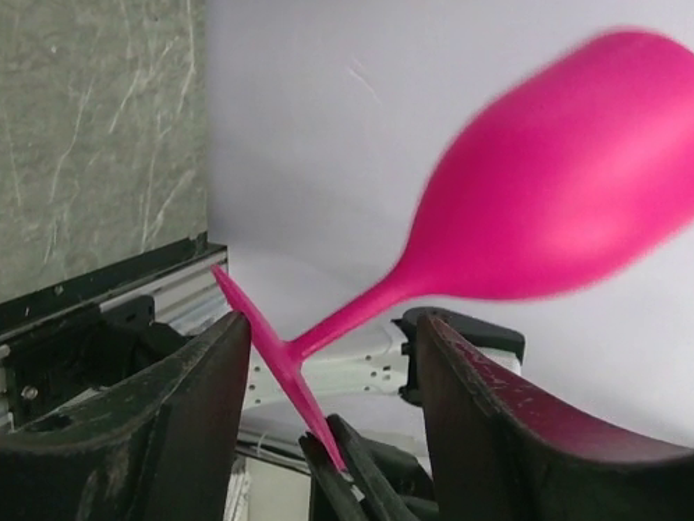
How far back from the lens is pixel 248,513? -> 962 mm
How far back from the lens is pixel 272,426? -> 856 mm
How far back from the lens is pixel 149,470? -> 76 mm
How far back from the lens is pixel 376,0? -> 670 mm
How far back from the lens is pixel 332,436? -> 173 mm
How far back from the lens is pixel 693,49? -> 591 mm
